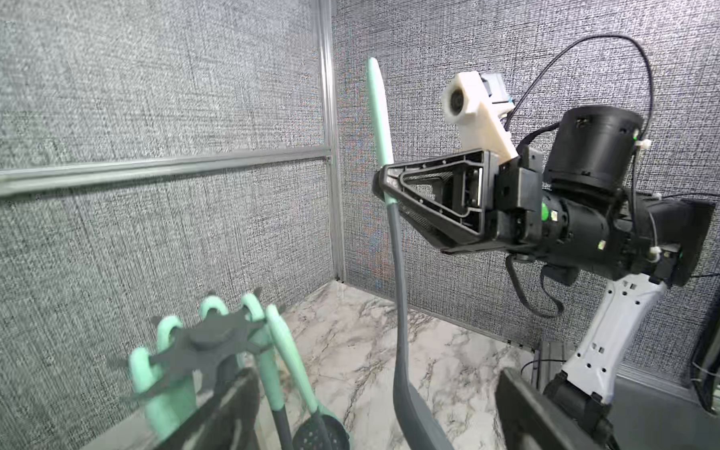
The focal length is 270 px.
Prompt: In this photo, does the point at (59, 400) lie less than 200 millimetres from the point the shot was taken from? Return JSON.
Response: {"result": false}

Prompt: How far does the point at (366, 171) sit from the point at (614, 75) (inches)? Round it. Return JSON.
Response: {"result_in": 25}

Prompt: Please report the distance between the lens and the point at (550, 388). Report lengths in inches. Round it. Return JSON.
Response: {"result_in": 17}

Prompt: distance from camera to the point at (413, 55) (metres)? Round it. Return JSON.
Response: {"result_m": 0.72}

